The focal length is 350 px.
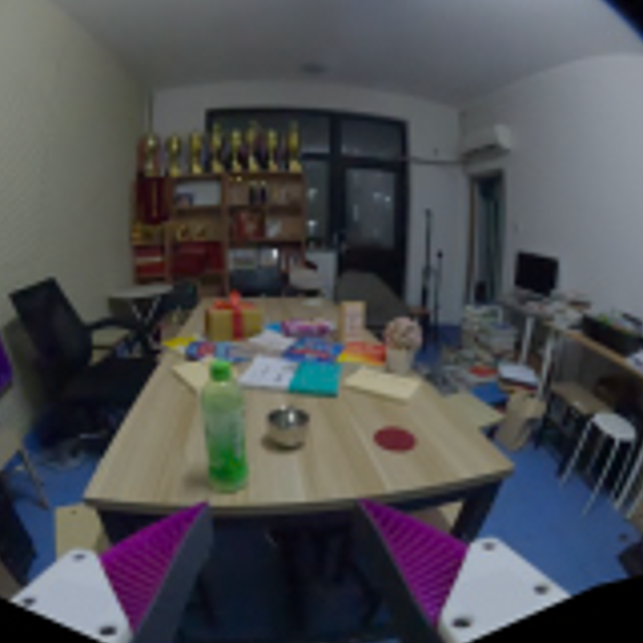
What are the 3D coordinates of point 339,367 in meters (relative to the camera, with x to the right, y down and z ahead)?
(0.058, 0.144, 1.101)

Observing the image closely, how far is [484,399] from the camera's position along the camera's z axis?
7.255 feet

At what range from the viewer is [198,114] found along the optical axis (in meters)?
2.90

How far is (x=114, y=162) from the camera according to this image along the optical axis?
227.3 centimetres

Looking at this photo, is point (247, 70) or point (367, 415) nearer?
point (367, 415)

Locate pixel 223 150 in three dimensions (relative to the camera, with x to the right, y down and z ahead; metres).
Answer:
(-0.892, -1.677, 3.004)

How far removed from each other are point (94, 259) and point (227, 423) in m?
2.30

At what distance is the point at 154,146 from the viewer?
2752mm

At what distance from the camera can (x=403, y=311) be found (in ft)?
10.21

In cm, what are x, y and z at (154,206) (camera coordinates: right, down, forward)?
(-149.0, -110.3, 285.5)

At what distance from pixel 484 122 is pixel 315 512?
163.59 inches

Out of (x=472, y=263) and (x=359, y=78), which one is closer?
(x=359, y=78)

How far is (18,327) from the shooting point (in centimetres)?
128.0

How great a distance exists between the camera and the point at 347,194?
11.751 ft

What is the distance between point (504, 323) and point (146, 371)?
287.4cm

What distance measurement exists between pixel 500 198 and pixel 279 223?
2.38 meters

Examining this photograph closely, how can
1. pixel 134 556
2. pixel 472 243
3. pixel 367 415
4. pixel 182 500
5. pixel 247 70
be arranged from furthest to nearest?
pixel 472 243
pixel 247 70
pixel 367 415
pixel 182 500
pixel 134 556

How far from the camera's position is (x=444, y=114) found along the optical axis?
11.592 ft

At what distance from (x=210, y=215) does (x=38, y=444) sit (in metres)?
2.48

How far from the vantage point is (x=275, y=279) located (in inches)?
116.11

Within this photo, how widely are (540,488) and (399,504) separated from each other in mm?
1604

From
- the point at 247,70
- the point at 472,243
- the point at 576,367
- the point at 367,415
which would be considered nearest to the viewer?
the point at 367,415

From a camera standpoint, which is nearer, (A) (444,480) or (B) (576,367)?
(A) (444,480)
